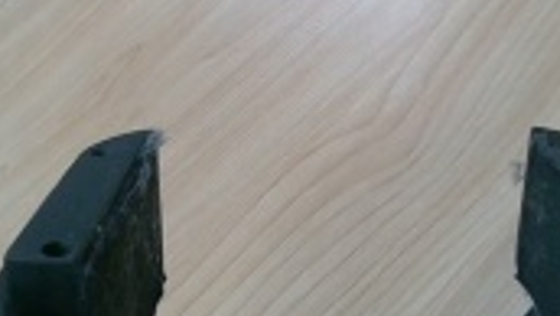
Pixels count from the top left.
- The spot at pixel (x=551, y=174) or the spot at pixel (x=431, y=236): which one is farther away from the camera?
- The spot at pixel (x=431, y=236)
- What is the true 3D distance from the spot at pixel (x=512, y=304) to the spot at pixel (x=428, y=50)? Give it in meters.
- 0.120 m
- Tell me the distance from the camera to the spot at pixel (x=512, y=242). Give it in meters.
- 0.235 m
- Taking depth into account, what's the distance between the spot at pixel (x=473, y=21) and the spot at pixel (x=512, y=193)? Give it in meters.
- 0.089 m
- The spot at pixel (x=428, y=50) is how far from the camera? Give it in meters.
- 0.300 m
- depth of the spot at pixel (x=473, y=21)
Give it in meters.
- 0.299 m
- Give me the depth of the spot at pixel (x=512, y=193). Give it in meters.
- 0.245 m
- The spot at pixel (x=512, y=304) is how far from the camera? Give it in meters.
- 0.223 m
